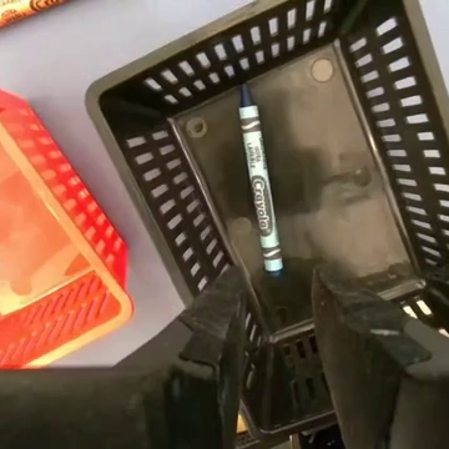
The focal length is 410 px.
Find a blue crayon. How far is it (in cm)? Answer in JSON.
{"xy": [250, 116], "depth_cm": 17.7}
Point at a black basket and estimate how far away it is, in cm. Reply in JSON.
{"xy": [378, 206], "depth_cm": 19.6}
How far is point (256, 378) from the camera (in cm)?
18.2
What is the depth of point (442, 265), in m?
0.18
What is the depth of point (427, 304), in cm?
18.9
